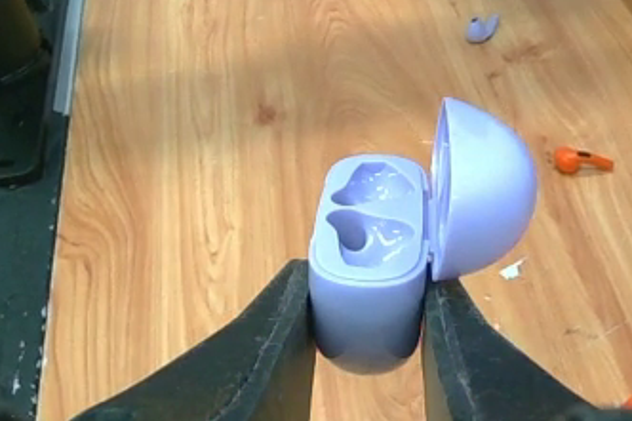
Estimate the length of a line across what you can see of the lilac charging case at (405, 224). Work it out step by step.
True size: about 4.6 cm
Edges: (314, 321), (501, 124)
Apparent size = sqrt((501 - 314)^2 + (321 - 124)^2) = 272 px
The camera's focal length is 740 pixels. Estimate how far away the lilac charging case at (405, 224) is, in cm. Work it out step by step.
Distance = focal length * true size / apparent size = 740 * 4.6 / 272 = 12.5 cm
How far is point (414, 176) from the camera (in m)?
0.15
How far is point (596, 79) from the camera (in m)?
0.46
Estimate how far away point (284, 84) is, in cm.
45.7
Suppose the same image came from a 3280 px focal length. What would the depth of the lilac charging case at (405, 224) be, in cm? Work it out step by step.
Distance = focal length * true size / apparent size = 3280 * 4.6 / 272 = 55.5 cm
